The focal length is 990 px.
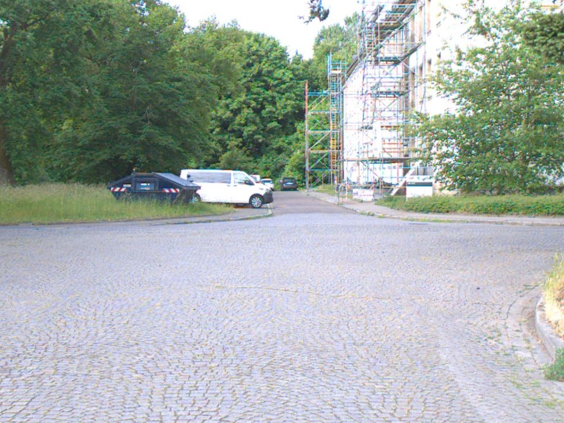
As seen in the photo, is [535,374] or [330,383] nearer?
[330,383]

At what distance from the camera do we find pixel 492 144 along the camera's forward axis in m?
42.6

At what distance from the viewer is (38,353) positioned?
29.4ft

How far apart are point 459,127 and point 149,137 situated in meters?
35.6

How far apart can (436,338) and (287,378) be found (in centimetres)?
239

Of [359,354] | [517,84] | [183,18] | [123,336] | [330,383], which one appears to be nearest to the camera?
[330,383]

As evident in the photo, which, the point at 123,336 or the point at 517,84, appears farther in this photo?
the point at 517,84

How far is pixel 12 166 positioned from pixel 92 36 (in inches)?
330

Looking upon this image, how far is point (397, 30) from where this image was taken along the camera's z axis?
197 feet

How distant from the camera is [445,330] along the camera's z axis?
33.0 ft

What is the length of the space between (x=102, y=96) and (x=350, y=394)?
6373 centimetres

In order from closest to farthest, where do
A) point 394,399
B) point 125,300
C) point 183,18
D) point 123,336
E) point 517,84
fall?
point 394,399 < point 123,336 < point 125,300 < point 517,84 < point 183,18

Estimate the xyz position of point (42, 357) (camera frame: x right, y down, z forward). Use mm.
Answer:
(-2099, 1214, 8689)

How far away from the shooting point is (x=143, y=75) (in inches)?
2935

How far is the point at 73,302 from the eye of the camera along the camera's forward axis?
12.2 metres

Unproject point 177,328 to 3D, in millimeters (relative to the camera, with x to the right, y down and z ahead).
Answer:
(-1083, 1148, 10277)

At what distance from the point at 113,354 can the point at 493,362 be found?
10.9ft

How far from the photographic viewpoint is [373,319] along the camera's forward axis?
1065 centimetres

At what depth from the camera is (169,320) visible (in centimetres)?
1072

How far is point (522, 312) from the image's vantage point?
11.8m

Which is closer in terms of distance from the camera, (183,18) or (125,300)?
(125,300)

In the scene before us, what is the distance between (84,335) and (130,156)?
59964mm

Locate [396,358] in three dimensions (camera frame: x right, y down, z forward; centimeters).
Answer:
(98, 120, 852)
